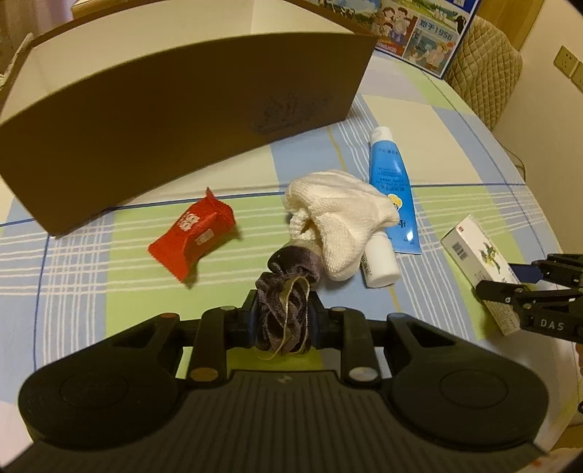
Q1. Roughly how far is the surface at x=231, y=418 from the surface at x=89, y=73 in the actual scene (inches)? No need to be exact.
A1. 17

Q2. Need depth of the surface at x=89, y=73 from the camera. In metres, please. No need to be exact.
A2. 0.26

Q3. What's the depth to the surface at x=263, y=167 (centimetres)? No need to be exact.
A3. 25

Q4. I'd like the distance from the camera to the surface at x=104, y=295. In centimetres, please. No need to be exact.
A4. 17

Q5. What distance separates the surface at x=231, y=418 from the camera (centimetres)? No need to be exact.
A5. 5

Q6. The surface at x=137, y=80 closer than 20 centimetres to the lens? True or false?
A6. True

